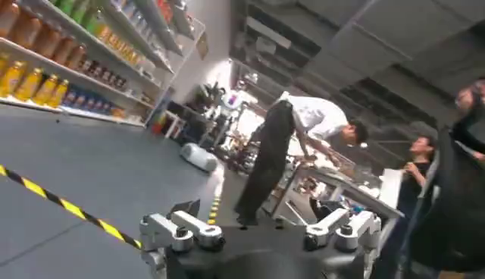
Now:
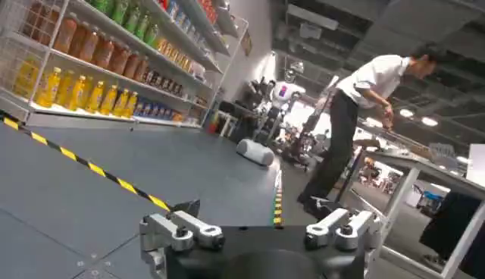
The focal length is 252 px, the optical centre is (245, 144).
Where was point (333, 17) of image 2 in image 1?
[287, 36]
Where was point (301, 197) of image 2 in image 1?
[237, 207]
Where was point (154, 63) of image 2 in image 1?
[93, 51]
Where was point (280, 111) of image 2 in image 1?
[229, 118]
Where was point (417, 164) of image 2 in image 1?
[342, 183]
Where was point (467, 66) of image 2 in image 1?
[392, 99]
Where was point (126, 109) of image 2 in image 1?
[53, 98]
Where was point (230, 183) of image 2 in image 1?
[165, 188]
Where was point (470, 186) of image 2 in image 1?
[380, 205]
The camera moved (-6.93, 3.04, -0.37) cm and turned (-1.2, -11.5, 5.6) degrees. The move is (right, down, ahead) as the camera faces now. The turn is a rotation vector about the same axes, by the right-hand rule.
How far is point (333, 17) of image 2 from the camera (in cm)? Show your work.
Match in image 1: (287, 36)
Lens distortion: small
Without the rotation = (287, 36) rotated by (1.2, 11.5, -5.6) degrees = (330, 17)
Disparity in x = 330 - 333 = -3 px, too small to triangulate
Depth ≈ 529.7 cm
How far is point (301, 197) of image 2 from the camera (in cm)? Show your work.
Match in image 1: (237, 207)
Lens distortion: small
Without the rotation = (237, 207) rotated by (1.2, 11.5, -5.6) degrees = (294, 200)
Disparity in x = 294 - 301 = -7 px, too small to triangulate
Depth ≈ 248.6 cm
